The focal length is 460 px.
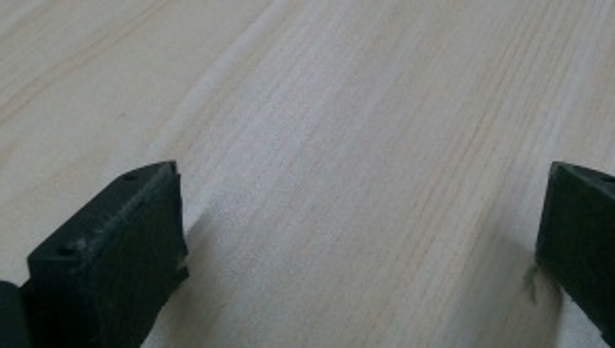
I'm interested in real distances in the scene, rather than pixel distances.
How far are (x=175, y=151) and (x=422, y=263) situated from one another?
2.59 inches

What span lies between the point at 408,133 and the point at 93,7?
0.337 ft

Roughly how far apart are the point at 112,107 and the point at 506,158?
10.4 cm

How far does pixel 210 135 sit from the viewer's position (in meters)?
0.118

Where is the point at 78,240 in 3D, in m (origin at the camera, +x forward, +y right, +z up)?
(0.063, -0.031, -0.009)

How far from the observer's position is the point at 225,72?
0.416ft

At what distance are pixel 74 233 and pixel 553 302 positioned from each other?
0.307 ft

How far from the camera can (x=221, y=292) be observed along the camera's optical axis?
0.328 ft

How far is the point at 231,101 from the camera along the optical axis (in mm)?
122

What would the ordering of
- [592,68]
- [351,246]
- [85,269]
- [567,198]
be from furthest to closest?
1. [592,68]
2. [351,246]
3. [567,198]
4. [85,269]

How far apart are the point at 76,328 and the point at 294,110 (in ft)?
0.246

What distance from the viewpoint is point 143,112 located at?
0.121 m

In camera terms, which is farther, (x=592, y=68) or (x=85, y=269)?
(x=592, y=68)

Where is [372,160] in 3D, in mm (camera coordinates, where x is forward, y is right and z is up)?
(114, 16, 3)

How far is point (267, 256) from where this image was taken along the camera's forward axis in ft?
0.339

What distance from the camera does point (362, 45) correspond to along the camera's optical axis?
130 millimetres

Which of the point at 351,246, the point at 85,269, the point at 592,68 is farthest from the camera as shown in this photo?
the point at 592,68

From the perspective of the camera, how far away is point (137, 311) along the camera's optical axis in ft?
0.240

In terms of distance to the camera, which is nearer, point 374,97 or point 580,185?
point 580,185

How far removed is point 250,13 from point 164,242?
0.271 feet

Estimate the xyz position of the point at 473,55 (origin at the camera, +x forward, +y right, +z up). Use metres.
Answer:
(0.129, 0.048, 0.034)

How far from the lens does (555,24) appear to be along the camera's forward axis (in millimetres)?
134
